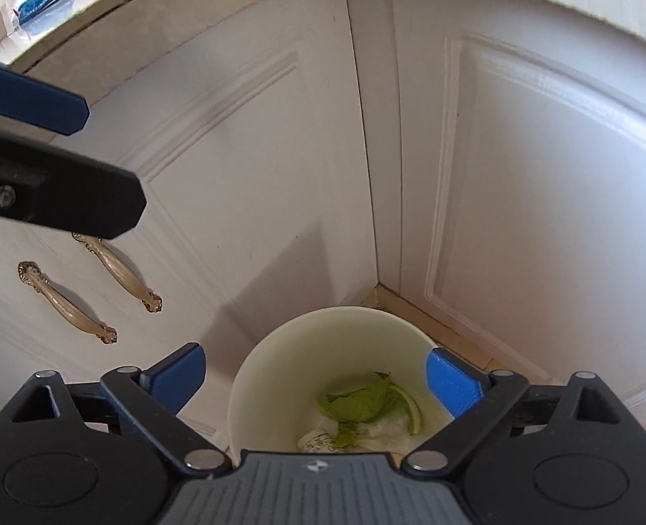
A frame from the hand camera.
Checking: how far is the leaf scraps at (360,401) from my camera right now, in millimeters? Return JSON.
Answer:
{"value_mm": 551}
Which object lies further away from the lens, pixel (486,18) or the bin at (330,317)? Return JSON.
Answer:
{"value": "bin at (330,317)"}
Range to pixel (318,410), in millimeters? Return JSON.
Answer:
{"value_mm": 578}
Need the farther of pixel (9,165) and pixel (561,296) from the camera. Return JSON.
Answer:
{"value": "pixel (561,296)"}
